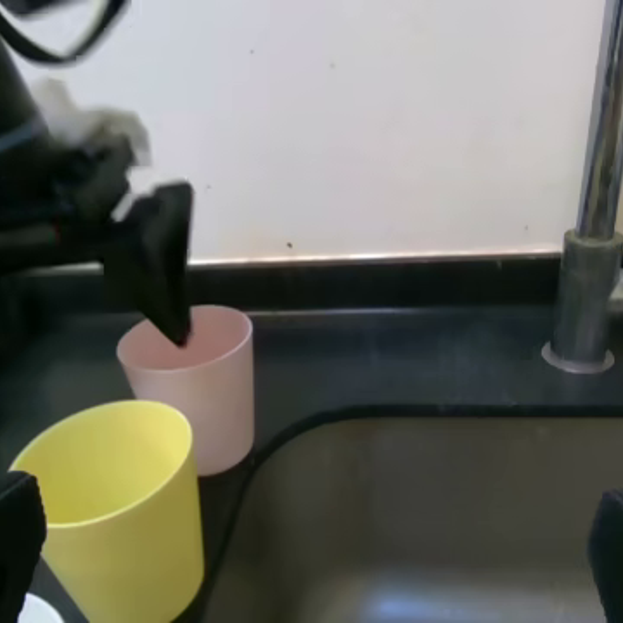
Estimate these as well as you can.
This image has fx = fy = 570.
If the goal is to get the pink cup near x=196, y=390 farther from the photo's vertical midline, should I tap its left or right side?
right
If every pixel's x is replaced by the image width minus x, which side of the faucet near x=603, y=192 does the pink cup near x=196, y=390 land on, left or right?
right
Bucketing x into two bins where bin 0 is the right half, which does the faucet near x=603, y=192 fall in, column 0 or column 1?
column 0
Scanning the photo bottom row first and moving up, which gets encountered earlier, the faucet near x=603, y=192 or the pink cup near x=196, y=390?
the pink cup
